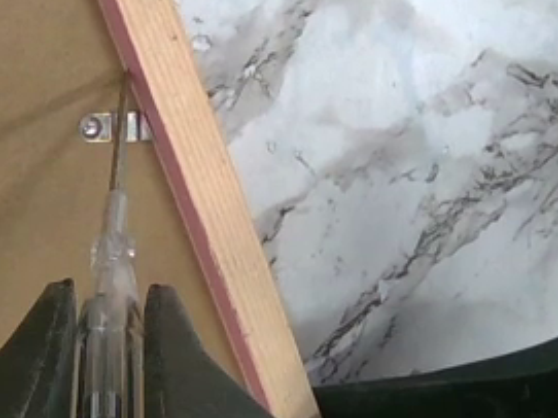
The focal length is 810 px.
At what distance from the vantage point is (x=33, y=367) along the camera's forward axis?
98 mm

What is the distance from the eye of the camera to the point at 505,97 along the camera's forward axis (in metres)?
0.31

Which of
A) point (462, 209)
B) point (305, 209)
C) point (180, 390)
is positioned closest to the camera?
point (180, 390)

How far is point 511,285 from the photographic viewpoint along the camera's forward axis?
1.063ft

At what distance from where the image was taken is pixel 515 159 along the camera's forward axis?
0.32 metres

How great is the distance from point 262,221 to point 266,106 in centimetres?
3.5

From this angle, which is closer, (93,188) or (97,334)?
(97,334)

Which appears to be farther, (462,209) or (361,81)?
(462,209)

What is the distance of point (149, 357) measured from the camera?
10.6 centimetres

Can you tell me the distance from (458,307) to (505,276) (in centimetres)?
2.5

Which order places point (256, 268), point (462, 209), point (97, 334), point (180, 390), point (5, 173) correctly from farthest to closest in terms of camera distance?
point (462, 209), point (256, 268), point (5, 173), point (97, 334), point (180, 390)

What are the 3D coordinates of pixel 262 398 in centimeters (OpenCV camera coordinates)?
(-0.5, 5.5, 23.9)

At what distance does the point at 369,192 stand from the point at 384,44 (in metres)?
0.05

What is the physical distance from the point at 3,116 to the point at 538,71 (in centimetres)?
20.8

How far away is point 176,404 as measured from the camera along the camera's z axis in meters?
0.09

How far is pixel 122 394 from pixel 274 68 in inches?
5.94

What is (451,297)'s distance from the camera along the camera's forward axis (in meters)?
0.31

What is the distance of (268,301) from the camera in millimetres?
233

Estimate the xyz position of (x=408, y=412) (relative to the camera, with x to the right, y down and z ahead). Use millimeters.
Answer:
(38, 60, 248)

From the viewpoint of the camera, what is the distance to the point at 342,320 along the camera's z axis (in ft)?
0.91

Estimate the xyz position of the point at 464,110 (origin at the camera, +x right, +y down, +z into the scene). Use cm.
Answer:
(6.4, -3.5, 29.7)

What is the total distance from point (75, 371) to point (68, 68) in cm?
10.4

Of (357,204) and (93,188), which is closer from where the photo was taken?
(93,188)
